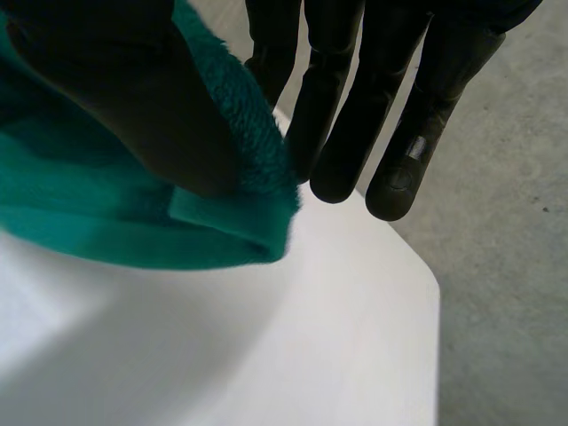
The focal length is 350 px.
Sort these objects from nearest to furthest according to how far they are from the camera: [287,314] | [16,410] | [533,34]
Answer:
1. [16,410]
2. [287,314]
3. [533,34]

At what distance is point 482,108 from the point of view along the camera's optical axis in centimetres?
54.4

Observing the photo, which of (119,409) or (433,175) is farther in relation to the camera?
(433,175)

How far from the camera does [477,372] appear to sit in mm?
705

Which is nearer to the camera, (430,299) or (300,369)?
(300,369)

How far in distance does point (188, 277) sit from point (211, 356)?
66 millimetres

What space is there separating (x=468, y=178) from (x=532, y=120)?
12.3 centimetres

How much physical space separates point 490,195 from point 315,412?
18.69 inches

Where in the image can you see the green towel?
(107, 213)

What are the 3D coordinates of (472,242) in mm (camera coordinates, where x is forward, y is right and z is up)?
(620, 342, -58)

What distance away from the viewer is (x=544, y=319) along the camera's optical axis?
615mm

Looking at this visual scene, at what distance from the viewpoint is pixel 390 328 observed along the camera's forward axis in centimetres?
44.3

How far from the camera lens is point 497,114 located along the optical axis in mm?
538

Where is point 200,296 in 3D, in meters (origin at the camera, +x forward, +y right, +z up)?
(0.286, -0.066, -0.071)

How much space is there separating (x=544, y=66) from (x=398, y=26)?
54.2cm

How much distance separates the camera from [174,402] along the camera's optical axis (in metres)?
0.23

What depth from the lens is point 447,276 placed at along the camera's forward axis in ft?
2.17

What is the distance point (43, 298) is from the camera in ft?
0.70
